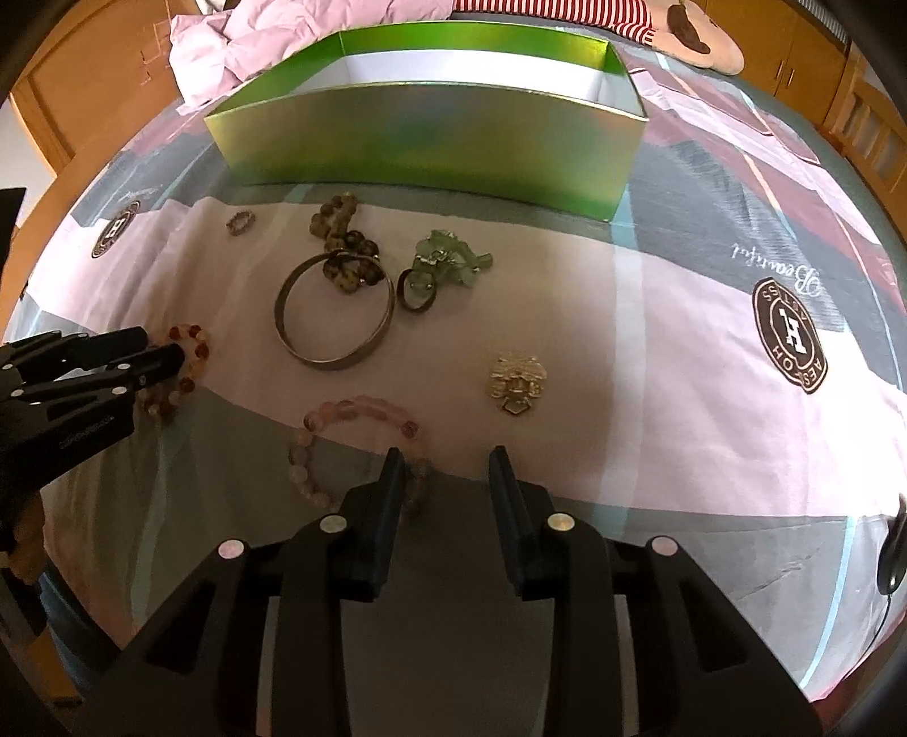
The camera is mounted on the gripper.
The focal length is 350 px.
will need to grip the gold brooch at 517,377, how wide is it
Use cm.
=> 2.2
depth of the gold brooch at 517,377
Use cm.
=> 12.8
what depth is the green box at 527,113 at
Use cm.
=> 12.8
